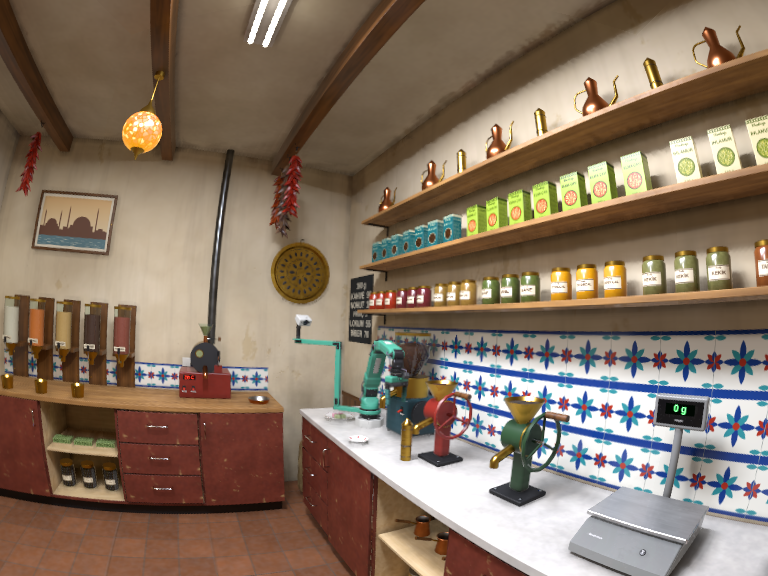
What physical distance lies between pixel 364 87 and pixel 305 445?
7.773 ft

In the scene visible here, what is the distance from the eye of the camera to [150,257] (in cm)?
261.3

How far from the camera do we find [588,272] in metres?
1.186

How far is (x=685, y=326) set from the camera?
0.947m

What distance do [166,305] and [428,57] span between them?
2.585 m

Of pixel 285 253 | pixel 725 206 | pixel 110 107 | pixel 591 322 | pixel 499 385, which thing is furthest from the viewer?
pixel 285 253

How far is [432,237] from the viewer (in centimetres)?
206.8

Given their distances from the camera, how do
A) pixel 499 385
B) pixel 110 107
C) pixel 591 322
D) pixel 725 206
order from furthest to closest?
pixel 110 107 → pixel 499 385 → pixel 591 322 → pixel 725 206

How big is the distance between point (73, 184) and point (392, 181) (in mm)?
2699

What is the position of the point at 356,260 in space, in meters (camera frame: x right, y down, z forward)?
(-0.242, -0.242, 3.285)

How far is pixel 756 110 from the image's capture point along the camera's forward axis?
67.3 cm

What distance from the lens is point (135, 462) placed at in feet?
6.388

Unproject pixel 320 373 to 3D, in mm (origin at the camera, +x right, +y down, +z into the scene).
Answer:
(-567, 763, 3255)

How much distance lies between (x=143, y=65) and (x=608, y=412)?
2.912m

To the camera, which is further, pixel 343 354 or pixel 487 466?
pixel 343 354

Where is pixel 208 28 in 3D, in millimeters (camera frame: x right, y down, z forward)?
(-890, -1316, 1435)

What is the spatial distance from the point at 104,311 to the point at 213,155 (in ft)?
5.273

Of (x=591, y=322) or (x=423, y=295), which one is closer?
(x=591, y=322)

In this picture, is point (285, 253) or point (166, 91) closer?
point (166, 91)

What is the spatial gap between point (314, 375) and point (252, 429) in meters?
0.928

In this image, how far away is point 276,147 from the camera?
289.6 centimetres

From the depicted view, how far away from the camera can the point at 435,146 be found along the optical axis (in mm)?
2323

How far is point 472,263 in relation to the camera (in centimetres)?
194.9
